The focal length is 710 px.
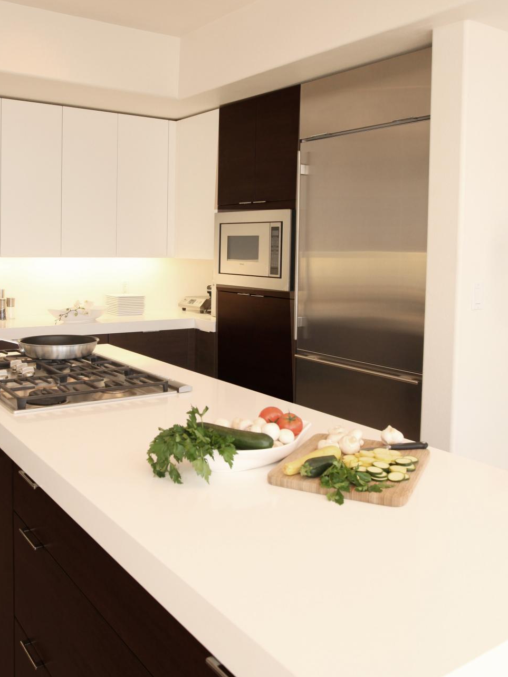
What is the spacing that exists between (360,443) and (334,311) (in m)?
2.23

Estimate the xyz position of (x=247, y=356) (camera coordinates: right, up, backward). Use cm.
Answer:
(-4, -11, -449)

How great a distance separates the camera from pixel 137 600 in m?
1.27

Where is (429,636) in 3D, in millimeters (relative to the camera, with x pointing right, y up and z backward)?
(225, -385, -921)

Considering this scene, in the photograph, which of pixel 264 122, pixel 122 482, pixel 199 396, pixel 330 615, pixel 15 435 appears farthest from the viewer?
pixel 264 122

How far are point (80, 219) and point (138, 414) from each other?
117 inches

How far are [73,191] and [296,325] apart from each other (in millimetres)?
1842

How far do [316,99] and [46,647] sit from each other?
3.04 meters

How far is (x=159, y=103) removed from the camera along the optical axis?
459 centimetres

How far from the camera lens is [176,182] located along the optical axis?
5.16m

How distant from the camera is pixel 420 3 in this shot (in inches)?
112

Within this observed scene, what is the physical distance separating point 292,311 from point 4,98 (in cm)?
225

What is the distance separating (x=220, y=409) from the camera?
216cm

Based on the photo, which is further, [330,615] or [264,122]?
[264,122]

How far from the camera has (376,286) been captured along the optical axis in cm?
350

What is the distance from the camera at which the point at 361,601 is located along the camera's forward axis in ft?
3.31

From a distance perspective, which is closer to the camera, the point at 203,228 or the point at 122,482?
the point at 122,482

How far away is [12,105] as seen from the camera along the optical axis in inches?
173

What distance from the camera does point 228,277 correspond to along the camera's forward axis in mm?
4625

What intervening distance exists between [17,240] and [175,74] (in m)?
1.46

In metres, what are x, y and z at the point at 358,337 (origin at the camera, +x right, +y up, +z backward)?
(0.54, 0.00, -3.64)

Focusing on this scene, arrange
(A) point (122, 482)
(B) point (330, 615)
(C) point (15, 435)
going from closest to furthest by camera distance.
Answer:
(B) point (330, 615)
(A) point (122, 482)
(C) point (15, 435)

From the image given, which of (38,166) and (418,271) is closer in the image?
(418,271)
